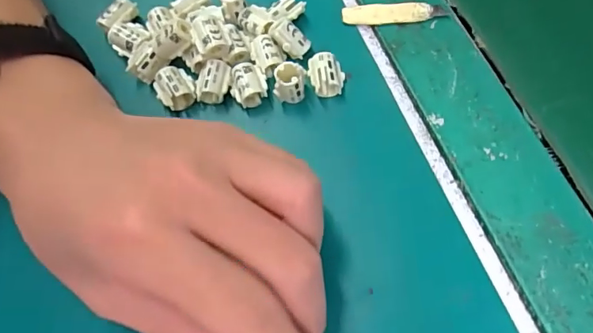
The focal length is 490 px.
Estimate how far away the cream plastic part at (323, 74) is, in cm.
27.1
